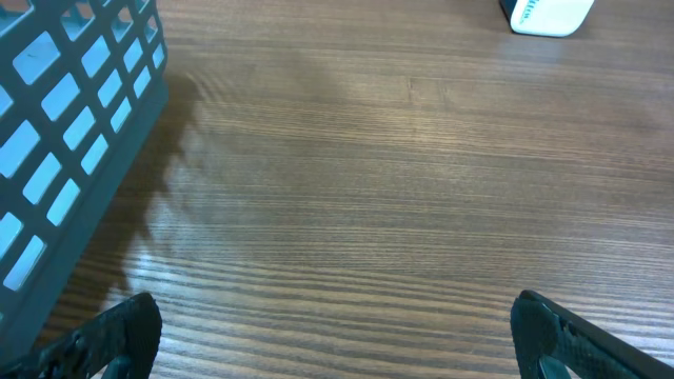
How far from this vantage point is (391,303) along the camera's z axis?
0.223 metres

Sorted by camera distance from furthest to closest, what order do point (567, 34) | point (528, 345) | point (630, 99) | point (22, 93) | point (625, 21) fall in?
point (625, 21) → point (567, 34) → point (630, 99) → point (22, 93) → point (528, 345)

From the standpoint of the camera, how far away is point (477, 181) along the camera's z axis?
28.7 cm

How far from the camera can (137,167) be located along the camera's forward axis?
273 mm

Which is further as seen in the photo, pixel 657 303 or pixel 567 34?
pixel 567 34

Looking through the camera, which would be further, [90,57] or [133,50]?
[133,50]

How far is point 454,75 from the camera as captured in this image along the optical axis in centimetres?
37.1

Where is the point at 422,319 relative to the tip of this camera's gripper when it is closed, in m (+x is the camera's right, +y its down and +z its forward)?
(0.055, 0.049, 0.123)

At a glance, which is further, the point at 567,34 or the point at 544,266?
the point at 567,34

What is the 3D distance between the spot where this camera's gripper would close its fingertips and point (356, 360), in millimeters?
127

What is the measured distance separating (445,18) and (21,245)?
18.75 inches

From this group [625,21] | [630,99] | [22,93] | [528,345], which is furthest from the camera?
[625,21]

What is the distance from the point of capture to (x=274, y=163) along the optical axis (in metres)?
0.284

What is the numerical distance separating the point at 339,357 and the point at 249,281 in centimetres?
7.5

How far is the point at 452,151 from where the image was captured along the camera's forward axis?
1.004ft

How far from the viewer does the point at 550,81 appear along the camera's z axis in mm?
376

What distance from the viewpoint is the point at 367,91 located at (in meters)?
0.347

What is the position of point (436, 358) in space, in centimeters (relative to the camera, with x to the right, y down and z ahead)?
(6.0, 10.2, 20.6)

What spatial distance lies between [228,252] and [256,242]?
0.020 m

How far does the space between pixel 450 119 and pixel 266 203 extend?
193mm

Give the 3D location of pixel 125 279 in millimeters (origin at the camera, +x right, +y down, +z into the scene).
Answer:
(-139, 58, 221)

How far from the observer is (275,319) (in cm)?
21.3

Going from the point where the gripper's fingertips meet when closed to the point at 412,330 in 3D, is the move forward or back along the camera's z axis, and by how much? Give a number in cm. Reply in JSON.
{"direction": "forward", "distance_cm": 11.9}

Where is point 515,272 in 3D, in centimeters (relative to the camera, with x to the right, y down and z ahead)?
(12.6, 5.8, 24.1)

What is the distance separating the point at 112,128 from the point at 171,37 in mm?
209

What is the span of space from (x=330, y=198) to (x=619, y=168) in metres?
0.264

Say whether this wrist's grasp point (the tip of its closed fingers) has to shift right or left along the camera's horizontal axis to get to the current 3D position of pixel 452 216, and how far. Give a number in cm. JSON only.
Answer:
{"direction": "right", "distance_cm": 9.0}
